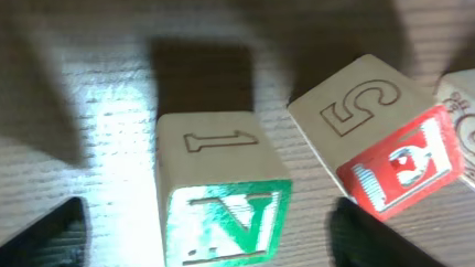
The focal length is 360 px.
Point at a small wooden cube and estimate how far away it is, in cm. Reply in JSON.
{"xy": [223, 179], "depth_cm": 8.0}
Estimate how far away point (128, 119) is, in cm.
10.0
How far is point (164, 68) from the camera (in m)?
0.095
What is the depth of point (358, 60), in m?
0.106
